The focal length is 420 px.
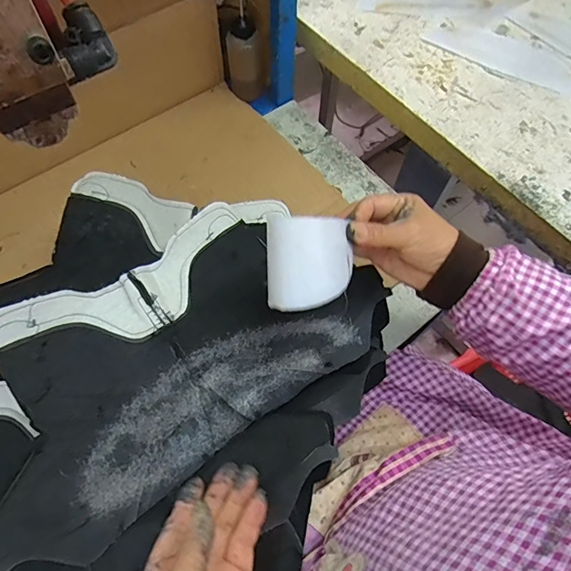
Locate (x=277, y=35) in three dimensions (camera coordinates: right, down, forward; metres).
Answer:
(-0.009, -0.314, 0.526)

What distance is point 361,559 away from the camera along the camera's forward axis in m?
0.31

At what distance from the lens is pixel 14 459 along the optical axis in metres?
0.35

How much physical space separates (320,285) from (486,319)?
147mm

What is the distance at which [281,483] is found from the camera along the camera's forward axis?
34.8 centimetres

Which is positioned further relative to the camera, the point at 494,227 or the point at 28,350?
the point at 494,227

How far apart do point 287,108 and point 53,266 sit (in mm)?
388

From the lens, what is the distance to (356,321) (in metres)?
0.40

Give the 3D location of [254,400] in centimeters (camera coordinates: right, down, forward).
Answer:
(-2.6, 9.7, 35.5)

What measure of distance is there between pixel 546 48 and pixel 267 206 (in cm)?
45.9

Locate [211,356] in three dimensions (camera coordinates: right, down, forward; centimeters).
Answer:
(-6.5, 6.2, 36.9)

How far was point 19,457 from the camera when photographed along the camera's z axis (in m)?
0.35

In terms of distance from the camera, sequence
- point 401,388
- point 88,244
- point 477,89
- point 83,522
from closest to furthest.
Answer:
point 83,522
point 88,244
point 401,388
point 477,89

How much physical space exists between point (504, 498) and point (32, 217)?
0.55 meters

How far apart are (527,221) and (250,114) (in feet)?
1.26

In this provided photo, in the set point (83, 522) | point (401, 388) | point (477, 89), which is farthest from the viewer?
point (477, 89)

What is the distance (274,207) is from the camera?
48.8 cm

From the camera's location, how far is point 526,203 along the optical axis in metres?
0.47

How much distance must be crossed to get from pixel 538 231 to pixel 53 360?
510mm

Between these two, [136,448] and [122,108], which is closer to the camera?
[136,448]

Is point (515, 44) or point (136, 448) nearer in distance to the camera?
point (136, 448)

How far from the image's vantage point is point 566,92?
0.54 metres

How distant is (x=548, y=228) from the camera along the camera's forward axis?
45.7cm
